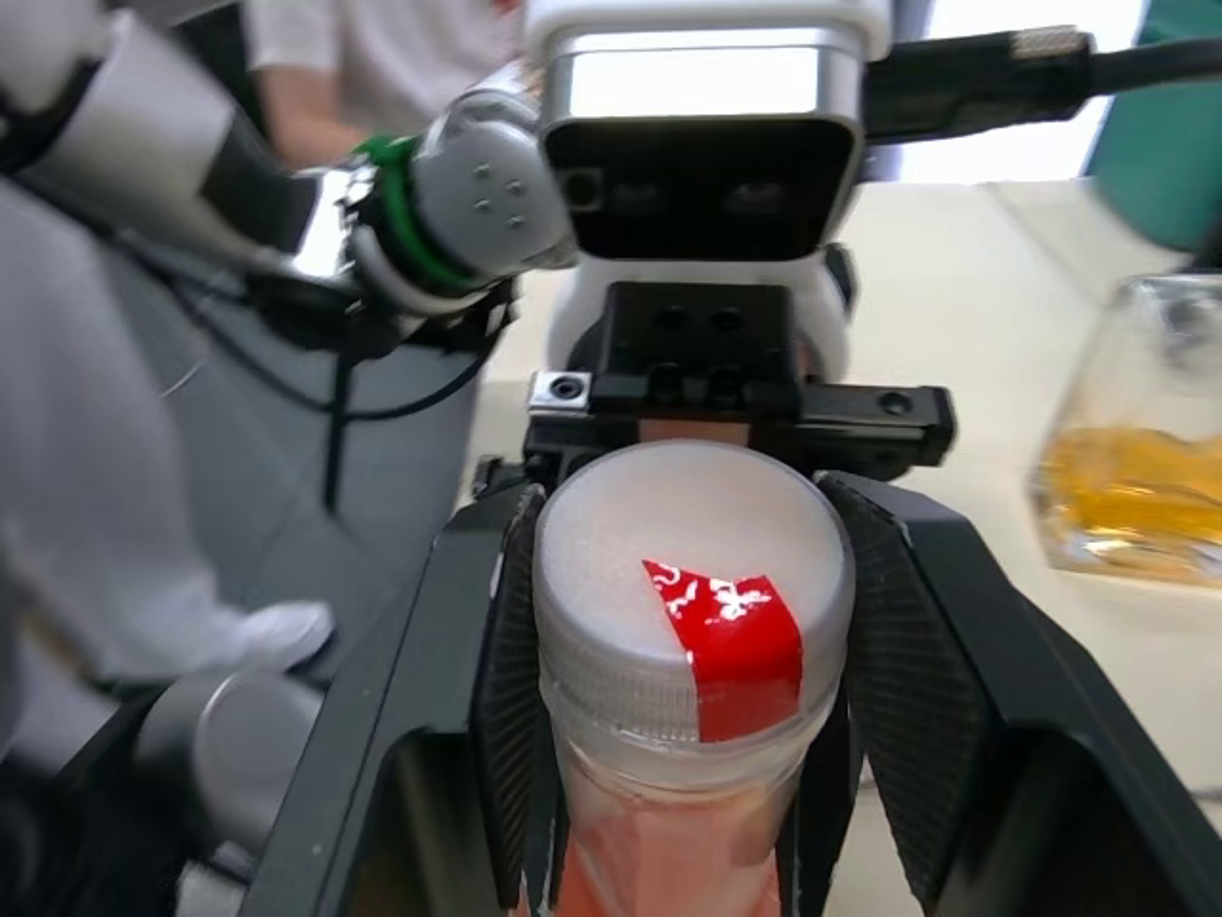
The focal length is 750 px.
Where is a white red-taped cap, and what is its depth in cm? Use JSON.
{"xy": [690, 585], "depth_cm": 7.9}
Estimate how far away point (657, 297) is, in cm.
13.3
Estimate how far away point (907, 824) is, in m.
0.070
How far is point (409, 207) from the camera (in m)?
0.244
